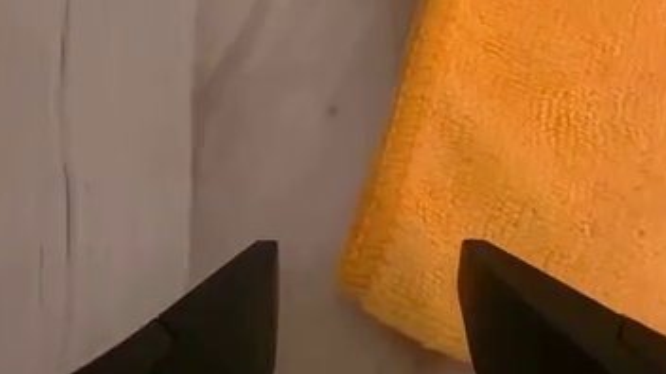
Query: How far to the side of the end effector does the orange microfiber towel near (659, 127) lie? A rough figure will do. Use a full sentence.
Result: With respect to the gripper tips, the lateral displacement of the orange microfiber towel near (659, 127) is 0.07 m right.
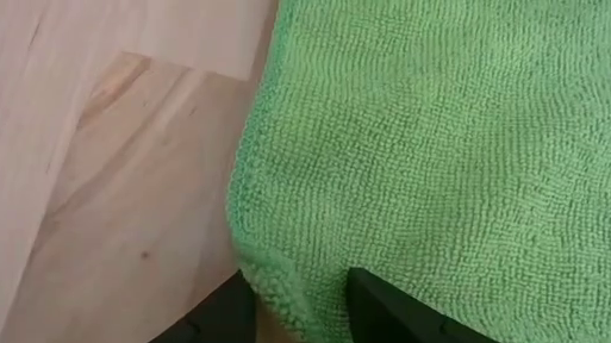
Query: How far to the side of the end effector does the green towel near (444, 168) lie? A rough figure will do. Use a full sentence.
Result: With respect to the gripper tips, the lateral displacement of the green towel near (444, 168) is 0.04 m right.
